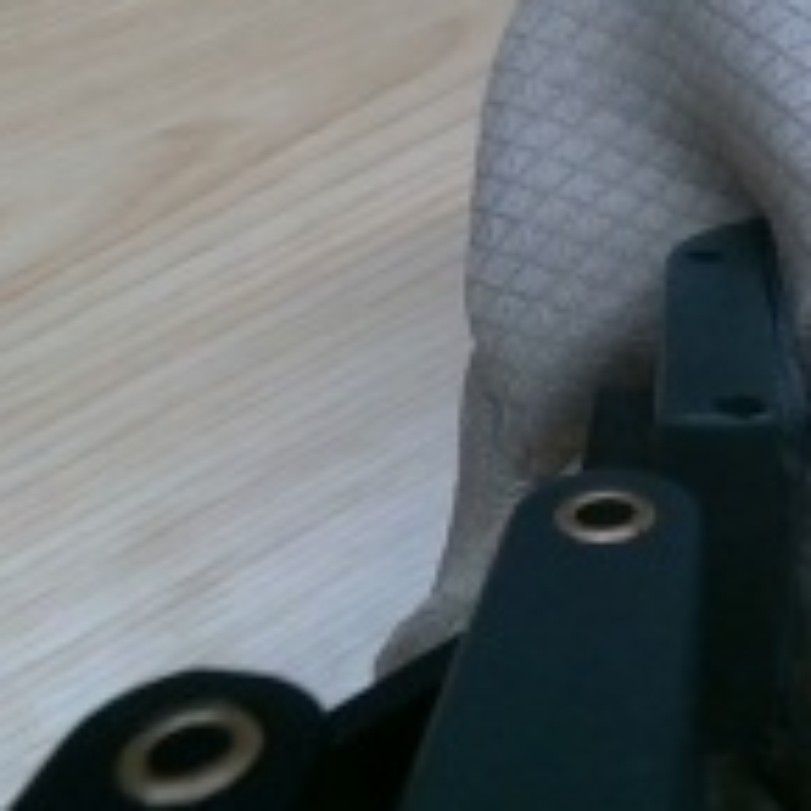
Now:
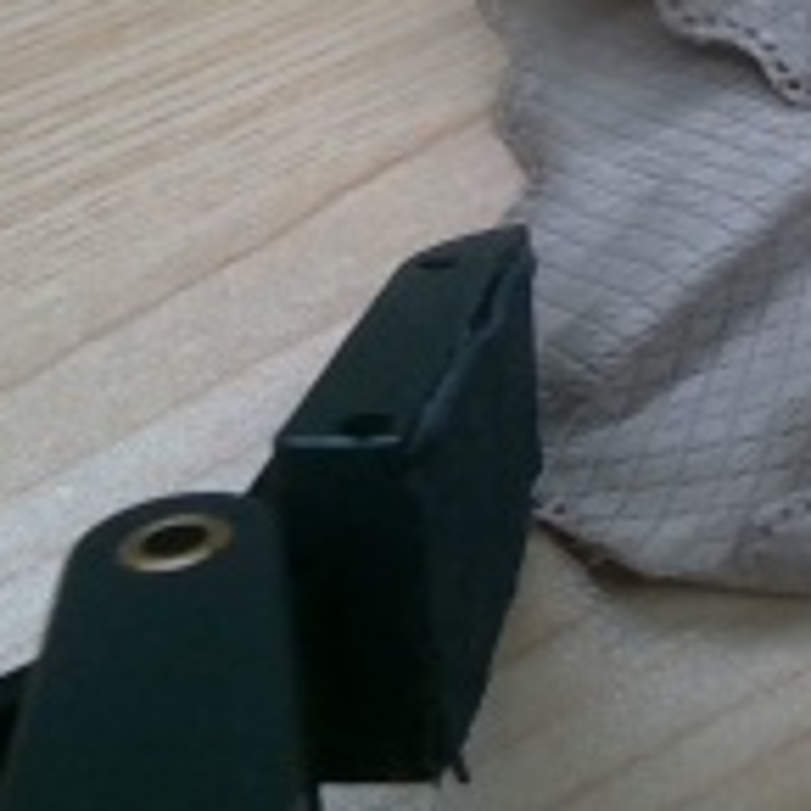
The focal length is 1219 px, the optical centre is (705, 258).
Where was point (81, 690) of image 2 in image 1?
on the gripper
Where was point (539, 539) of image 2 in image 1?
out of view
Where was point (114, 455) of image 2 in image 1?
out of view
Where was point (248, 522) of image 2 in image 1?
on the gripper
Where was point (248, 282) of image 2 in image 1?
out of view
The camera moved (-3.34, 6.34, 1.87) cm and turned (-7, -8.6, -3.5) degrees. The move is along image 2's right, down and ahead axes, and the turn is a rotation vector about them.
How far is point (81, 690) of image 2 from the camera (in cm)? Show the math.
In image 1: it moves with the camera, so can't triangulate
Depth ≈ 5.5 cm
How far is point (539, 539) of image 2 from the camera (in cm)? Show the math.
In image 1: out of view, so can't triangulate
Depth ≈ 9.5 cm
